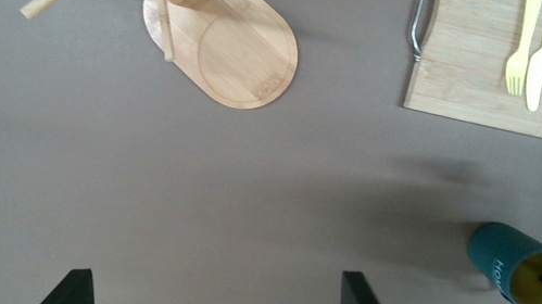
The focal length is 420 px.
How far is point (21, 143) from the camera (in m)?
0.572
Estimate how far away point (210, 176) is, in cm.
58.0
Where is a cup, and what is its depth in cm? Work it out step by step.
Position in the image: (517, 267)
Edge pixels: (499, 289), (539, 242)
Span in pixels = sqrt((539 - 499)**2 + (289 - 242)**2) = 62 px
Actual span ~ 7.5 cm
Depth = focal length * actual span / span in pixels = 420 * 7.5 / 62 = 50.8 cm
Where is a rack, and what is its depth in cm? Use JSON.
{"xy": [240, 50], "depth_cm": 54.4}
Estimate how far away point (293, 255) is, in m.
0.598
